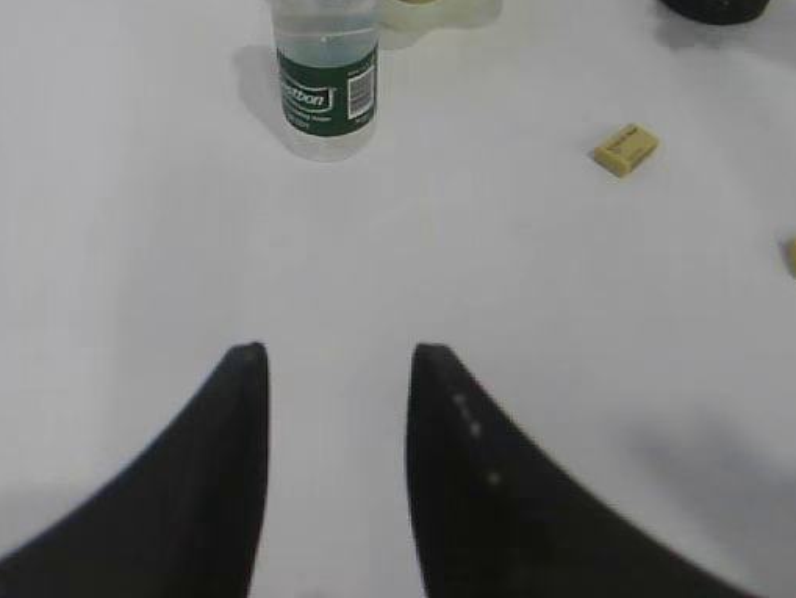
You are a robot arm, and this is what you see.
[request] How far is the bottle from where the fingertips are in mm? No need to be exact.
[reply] ~303 mm
